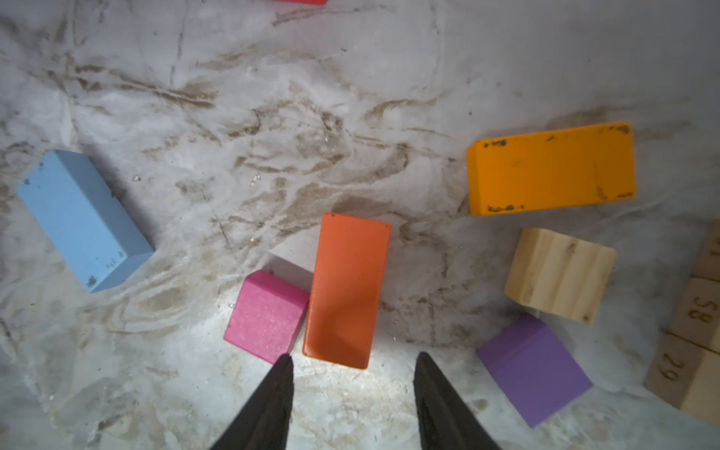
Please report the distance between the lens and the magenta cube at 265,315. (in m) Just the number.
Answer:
0.112
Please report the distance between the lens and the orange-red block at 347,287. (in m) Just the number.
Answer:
0.108
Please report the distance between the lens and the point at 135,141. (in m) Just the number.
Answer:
0.131
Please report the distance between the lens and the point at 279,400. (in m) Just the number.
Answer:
0.077
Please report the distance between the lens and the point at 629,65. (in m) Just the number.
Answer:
0.108
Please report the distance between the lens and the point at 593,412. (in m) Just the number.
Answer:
0.115
